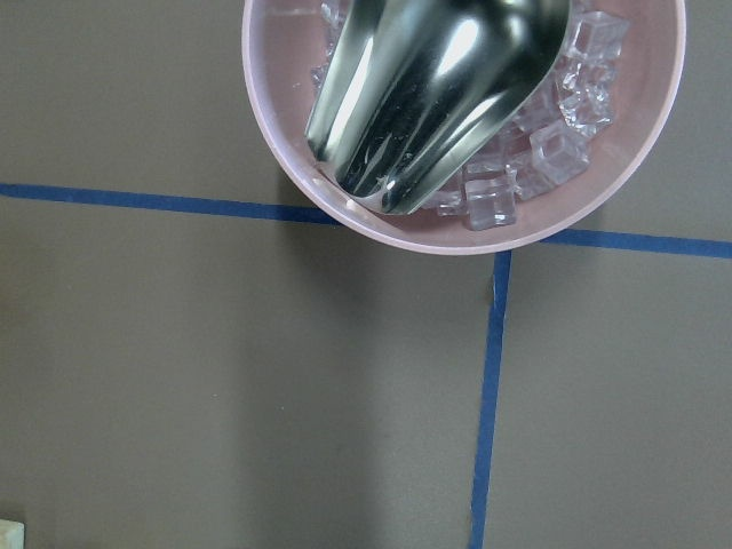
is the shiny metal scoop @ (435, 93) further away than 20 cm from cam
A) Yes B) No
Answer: A
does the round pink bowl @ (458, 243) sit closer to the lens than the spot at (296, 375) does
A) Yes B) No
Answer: A
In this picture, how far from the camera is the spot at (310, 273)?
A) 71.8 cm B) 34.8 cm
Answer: B
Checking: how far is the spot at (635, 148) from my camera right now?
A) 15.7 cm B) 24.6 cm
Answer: B
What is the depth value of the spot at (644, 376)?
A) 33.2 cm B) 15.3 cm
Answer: A
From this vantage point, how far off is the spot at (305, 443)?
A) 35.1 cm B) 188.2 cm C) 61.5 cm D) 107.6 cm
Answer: A
